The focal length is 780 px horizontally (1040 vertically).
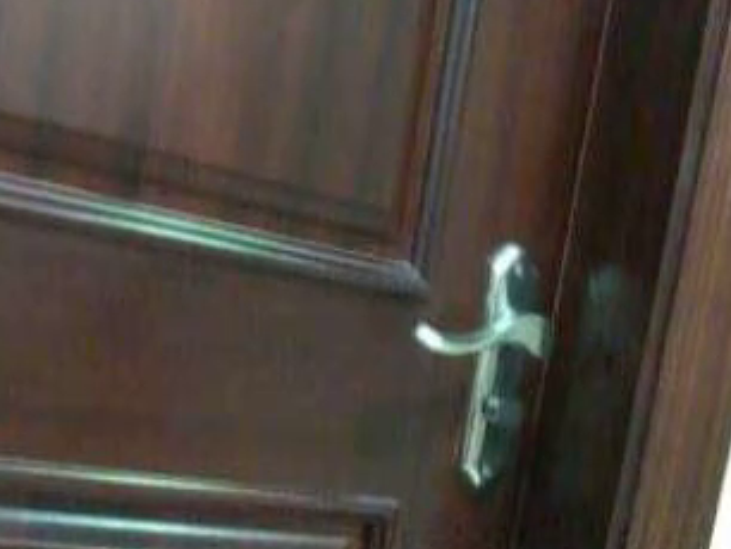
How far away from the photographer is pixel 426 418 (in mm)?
644

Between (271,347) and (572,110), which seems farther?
(572,110)

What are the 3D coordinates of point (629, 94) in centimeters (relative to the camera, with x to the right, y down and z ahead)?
(19.8, -10.1, 64.8)

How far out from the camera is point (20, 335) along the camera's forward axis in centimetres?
50.2

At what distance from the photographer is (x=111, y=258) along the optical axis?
20.66 inches

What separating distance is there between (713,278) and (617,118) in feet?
0.389

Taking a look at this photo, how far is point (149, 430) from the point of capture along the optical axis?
1.789 ft

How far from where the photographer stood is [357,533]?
24.62 inches

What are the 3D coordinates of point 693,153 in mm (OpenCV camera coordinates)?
(229, -61, 604)

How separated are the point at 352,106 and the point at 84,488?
28.6 centimetres

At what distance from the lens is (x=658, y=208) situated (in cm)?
61.8

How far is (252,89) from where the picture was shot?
56.1cm

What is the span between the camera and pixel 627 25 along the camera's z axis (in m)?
0.657

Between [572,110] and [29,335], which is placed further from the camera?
[572,110]

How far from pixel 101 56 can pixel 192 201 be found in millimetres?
95

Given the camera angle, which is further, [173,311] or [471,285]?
[471,285]

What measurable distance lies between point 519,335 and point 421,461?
0.112 meters

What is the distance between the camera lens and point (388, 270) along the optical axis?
0.617 m

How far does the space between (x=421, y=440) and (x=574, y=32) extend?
271 millimetres

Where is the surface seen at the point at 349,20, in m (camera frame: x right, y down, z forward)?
(-0.014, -0.136, 0.588)

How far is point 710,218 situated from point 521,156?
0.140m
